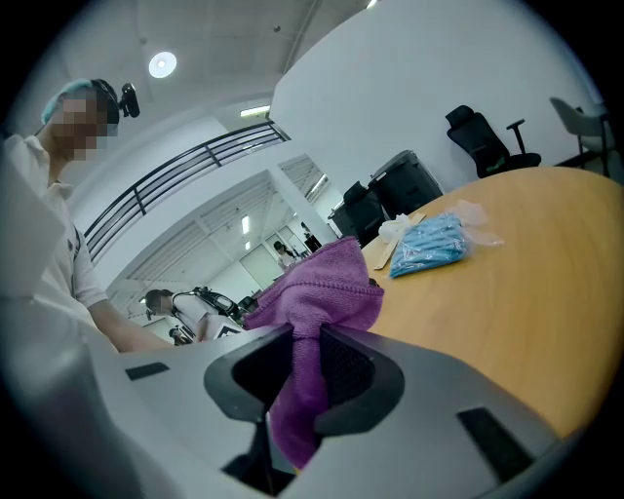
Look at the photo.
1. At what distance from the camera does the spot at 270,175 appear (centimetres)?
237.2 centimetres
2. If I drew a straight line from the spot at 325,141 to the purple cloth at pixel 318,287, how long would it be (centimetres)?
281.4 centimetres
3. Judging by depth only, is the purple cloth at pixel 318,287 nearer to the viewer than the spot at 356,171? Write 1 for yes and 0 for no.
1
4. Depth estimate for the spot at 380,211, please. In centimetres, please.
152.2 centimetres
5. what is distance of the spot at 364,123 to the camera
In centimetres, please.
155.2 centimetres
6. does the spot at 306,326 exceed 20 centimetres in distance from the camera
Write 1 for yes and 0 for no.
0
